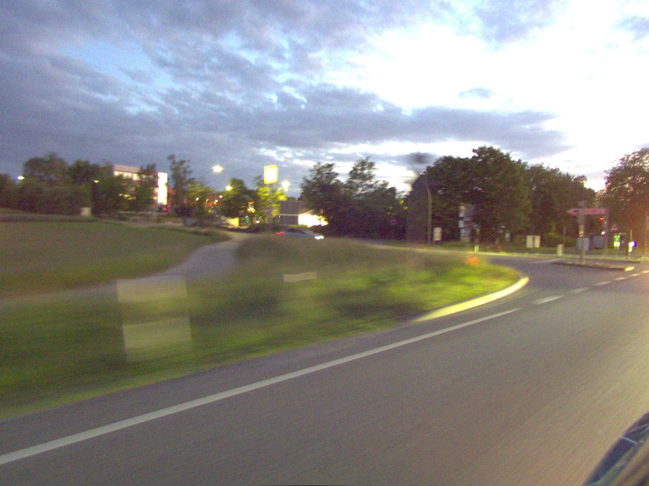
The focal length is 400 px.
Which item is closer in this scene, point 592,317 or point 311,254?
point 592,317

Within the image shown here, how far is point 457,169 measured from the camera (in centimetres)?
5053

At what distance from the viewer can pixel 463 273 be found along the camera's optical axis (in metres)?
13.6

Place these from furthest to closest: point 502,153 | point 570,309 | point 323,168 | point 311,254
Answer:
point 323,168, point 502,153, point 311,254, point 570,309

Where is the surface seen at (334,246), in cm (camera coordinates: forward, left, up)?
(2433, -61, -19)

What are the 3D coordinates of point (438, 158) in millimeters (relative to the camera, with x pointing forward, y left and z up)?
(54636, -15298, 10948)

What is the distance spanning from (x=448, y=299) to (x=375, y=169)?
2353 inches

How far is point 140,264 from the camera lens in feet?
52.0

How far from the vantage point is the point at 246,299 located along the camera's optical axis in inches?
338

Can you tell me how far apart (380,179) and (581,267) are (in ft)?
156

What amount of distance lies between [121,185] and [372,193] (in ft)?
161

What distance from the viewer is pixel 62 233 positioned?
109 ft

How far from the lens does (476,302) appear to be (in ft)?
29.9

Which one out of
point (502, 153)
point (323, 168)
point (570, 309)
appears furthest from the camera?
point (323, 168)

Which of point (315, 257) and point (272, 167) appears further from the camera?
point (272, 167)

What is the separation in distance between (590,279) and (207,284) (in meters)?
13.9

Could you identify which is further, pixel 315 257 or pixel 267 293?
pixel 315 257

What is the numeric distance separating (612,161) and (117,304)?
8605 cm

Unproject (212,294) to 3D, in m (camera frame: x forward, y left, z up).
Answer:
(7.85, 2.21, -0.97)

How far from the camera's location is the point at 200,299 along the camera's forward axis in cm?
805

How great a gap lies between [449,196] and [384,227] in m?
19.5

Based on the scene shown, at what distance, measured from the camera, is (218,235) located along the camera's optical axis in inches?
1527

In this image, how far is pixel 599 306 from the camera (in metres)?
9.21
